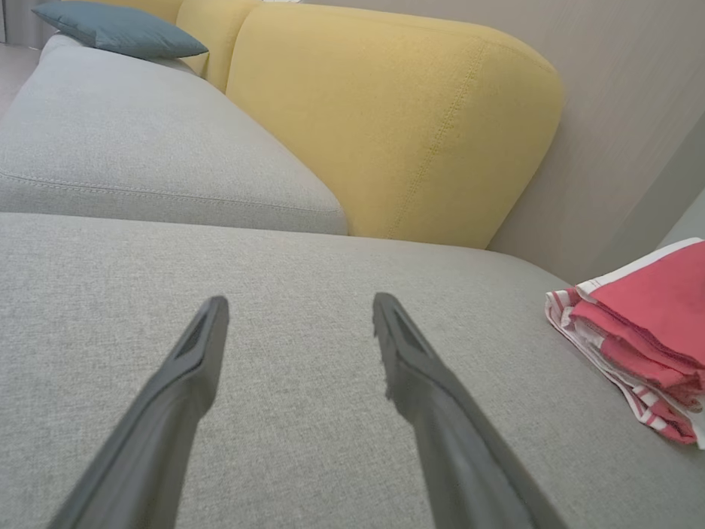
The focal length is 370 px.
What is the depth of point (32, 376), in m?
0.171
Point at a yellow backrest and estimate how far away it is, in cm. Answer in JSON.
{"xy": [409, 102], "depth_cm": 61.2}
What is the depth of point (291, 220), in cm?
60.1
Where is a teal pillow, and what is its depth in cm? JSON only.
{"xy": [119, 29], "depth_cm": 128.9}
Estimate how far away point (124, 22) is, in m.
1.333
